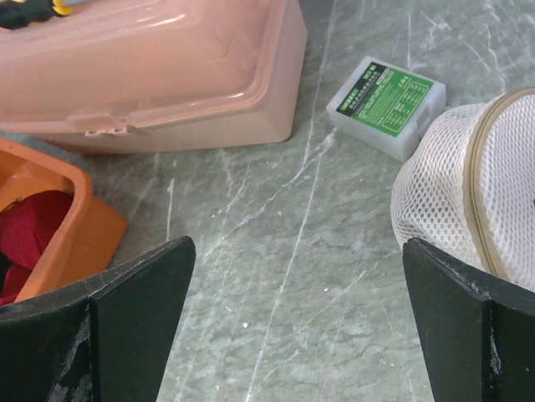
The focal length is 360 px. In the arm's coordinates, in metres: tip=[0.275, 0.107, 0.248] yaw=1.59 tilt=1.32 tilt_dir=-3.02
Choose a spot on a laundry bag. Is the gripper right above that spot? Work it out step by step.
Laundry bag: pixel (501, 193)
Going straight down, the gripper lands at: (393, 315)
Offset right in the picture: about 0.095 m
Offset up in the picture: about 0.055 m
Picture right, in the arm's axes = (cos(yaw), sin(yaw)) = (cos(1.59), sin(1.59)) = (-0.019, 1.000)
Picture up, in the arm's axes = (-sin(yaw), cos(yaw)) = (-1.000, -0.019)
Move = offset right * picture right + offset up * picture up = 0.095 * (-0.019, 1.000) + 0.055 * (-1.000, -0.019) = (-0.057, 0.094) m
Goal = tip + move = (0.275, 0.107) + (-0.057, 0.094) = (0.218, 0.201) m
Length of the move = sqrt((-0.057)^2 + 0.094^2) = 0.110 m
Lined up (within 0.02 m)? 0.110 >= 0.02, so no
